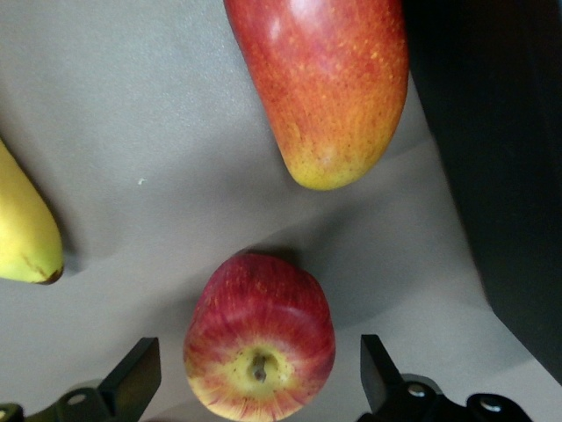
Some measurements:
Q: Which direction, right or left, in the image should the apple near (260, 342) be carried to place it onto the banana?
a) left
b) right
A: a
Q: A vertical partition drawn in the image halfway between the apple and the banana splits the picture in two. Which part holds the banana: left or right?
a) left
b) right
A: a
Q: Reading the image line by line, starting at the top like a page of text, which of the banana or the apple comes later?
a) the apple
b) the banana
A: a
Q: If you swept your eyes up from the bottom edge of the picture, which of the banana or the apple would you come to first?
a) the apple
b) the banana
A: a
